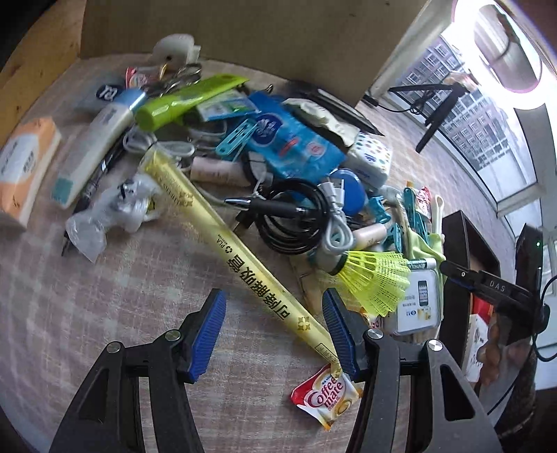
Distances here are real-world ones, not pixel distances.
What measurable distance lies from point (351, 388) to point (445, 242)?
285 mm

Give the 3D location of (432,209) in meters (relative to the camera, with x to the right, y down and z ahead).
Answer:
(0.235, -0.040, 0.254)

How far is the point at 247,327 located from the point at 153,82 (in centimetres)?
28.8

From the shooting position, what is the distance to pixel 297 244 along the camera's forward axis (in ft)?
0.522

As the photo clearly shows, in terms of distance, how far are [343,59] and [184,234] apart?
1.056ft

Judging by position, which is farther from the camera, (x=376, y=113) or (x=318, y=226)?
(x=376, y=113)

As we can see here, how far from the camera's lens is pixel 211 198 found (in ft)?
0.569

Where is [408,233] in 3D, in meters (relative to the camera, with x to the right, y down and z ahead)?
(0.166, -0.003, 0.230)

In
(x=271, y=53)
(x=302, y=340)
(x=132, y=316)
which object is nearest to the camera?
(x=132, y=316)

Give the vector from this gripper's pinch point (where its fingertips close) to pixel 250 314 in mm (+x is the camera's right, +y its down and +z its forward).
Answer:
(-19, 26, 28)

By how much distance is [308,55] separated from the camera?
22.9 centimetres

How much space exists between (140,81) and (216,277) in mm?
254

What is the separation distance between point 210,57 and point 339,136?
237 mm

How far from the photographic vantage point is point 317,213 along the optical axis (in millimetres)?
159

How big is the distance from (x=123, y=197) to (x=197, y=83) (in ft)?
0.520

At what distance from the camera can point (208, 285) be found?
0.155m

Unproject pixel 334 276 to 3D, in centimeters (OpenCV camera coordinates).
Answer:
(5.1, 3.4, 17.7)

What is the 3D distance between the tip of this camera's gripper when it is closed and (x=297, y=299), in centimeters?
5.0

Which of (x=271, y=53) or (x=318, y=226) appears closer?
(x=318, y=226)

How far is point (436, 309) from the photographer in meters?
0.176

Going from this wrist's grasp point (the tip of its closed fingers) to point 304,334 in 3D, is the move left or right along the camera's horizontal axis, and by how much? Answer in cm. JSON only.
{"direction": "right", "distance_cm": 2.3}

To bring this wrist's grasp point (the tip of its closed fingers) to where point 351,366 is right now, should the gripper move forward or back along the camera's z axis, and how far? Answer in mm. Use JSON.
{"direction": "back", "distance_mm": 66}

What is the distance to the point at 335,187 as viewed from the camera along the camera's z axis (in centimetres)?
17.5

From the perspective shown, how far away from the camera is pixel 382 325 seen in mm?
188

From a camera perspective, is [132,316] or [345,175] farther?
[345,175]

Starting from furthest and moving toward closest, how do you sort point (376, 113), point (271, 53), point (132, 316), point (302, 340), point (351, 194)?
point (376, 113)
point (271, 53)
point (351, 194)
point (302, 340)
point (132, 316)

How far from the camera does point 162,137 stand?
0.161 meters
